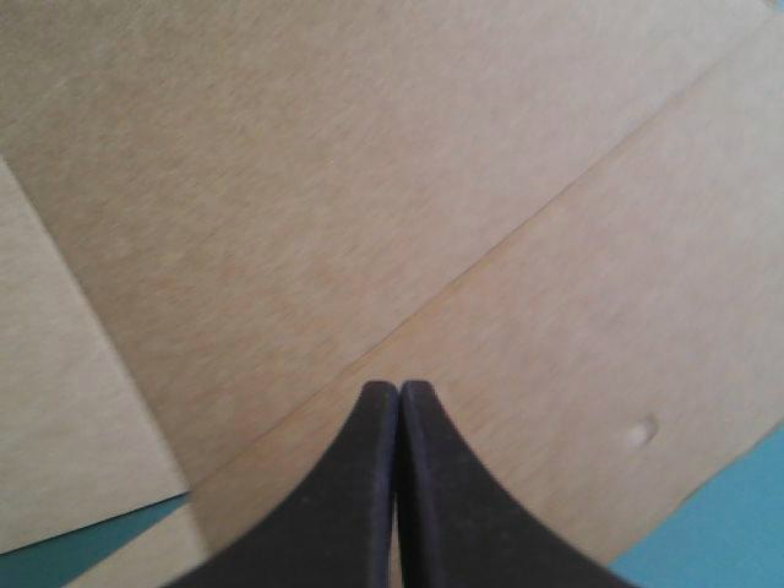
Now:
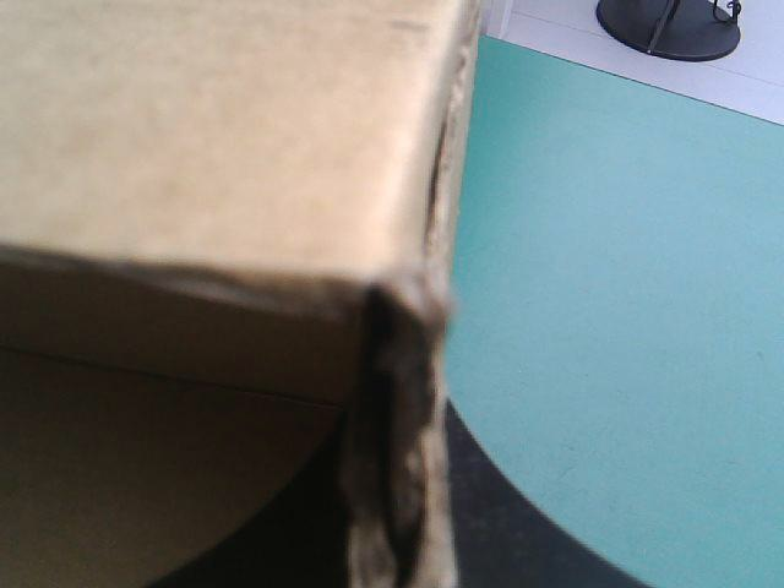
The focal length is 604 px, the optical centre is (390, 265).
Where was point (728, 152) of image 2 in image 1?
out of view
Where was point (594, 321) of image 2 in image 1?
out of view
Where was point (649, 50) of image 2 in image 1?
out of view
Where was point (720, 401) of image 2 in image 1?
out of view
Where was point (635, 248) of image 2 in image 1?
out of view
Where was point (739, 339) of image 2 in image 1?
out of view
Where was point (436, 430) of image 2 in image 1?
on the gripper
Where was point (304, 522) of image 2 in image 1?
on the gripper
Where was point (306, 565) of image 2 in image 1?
on the gripper
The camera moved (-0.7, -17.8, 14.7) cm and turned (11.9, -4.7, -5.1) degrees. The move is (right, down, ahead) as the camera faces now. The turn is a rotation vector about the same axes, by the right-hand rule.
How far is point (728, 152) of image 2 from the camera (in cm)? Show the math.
In image 1: out of view, so can't triangulate
Depth ≈ 41.3 cm
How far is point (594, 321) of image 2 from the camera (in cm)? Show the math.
In image 1: out of view, so can't triangulate
Depth ≈ 31.5 cm
